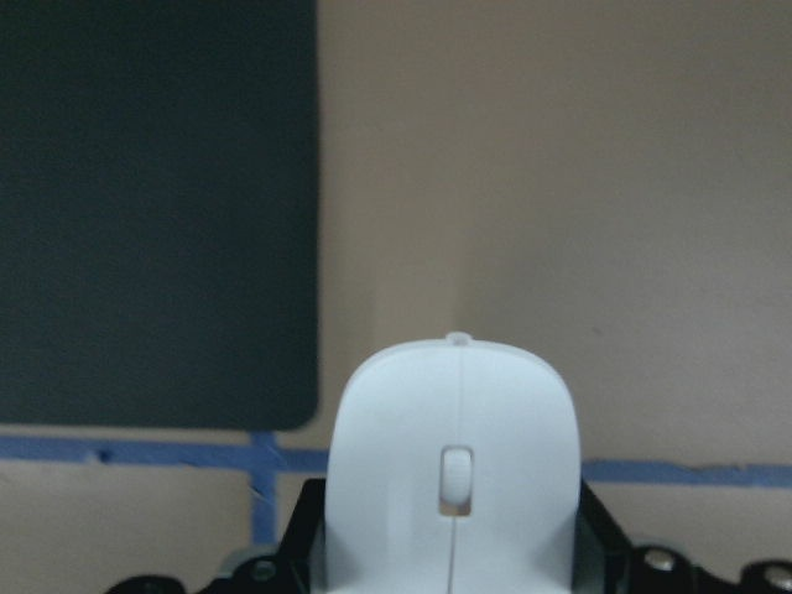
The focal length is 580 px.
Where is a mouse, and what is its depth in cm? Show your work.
Position in the image: (452, 494)
Edges: (328, 460), (579, 468)
Size in the image = √((579 − 328)² + (468 − 460)²) = 251 px
Physical size ≈ 5.8 cm
Depth = focal length × physical size / size in the image = 580 × 5.8 / 251 = 13.4 cm
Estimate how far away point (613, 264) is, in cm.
20.2
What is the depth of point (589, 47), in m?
0.18
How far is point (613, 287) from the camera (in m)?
0.20
